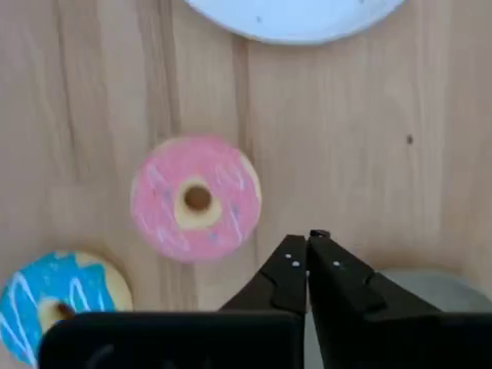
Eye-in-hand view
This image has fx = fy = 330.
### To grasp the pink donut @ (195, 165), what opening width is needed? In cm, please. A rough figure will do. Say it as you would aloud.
eight centimetres

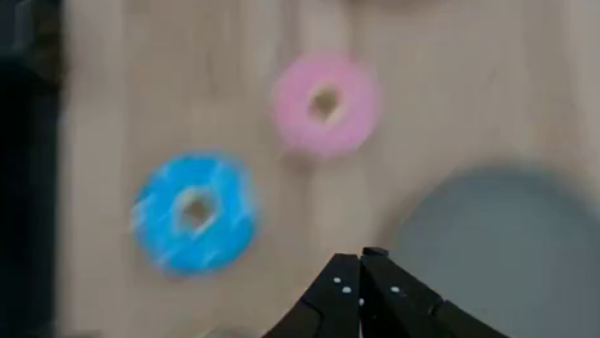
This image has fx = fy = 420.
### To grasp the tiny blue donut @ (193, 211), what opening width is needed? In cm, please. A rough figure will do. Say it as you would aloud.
eight centimetres

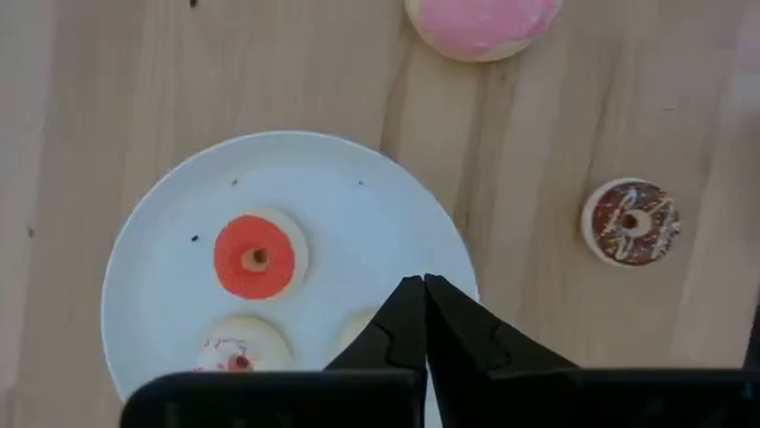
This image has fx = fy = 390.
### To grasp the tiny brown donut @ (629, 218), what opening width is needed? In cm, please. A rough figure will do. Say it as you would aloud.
five centimetres

